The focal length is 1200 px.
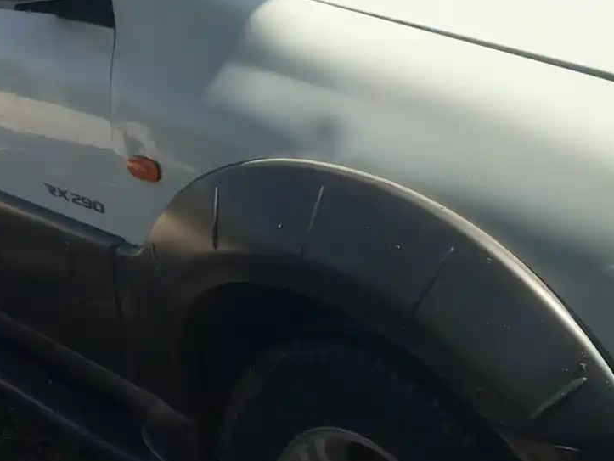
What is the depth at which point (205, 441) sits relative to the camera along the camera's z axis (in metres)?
2.38

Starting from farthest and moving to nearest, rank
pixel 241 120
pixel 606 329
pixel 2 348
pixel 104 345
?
pixel 2 348 → pixel 104 345 → pixel 241 120 → pixel 606 329

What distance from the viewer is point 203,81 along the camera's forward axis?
2.14 m

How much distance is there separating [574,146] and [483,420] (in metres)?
0.41

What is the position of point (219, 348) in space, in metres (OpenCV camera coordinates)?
(-0.16, 0.22, 2.24)

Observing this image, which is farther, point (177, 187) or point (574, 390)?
point (177, 187)

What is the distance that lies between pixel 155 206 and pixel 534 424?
0.92m

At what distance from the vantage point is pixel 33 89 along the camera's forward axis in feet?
8.35

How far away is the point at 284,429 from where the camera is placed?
2.05 metres

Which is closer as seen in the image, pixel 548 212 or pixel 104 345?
pixel 548 212

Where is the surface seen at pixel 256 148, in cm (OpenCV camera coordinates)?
(-8, -14, 201)

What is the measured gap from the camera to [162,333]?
7.49ft

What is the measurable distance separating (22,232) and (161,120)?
639 mm

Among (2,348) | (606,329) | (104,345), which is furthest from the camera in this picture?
(2,348)

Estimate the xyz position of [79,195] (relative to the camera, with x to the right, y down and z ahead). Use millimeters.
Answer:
(-463, -72, 2476)

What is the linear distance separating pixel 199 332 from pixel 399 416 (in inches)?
21.6

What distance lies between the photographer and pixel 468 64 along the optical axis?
1815 millimetres

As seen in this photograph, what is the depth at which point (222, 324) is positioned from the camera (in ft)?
7.15

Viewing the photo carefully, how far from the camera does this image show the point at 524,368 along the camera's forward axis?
1597mm

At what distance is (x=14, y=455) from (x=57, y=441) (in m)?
0.12

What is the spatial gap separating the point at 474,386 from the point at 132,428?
1.17m

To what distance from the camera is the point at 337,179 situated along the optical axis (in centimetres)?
184
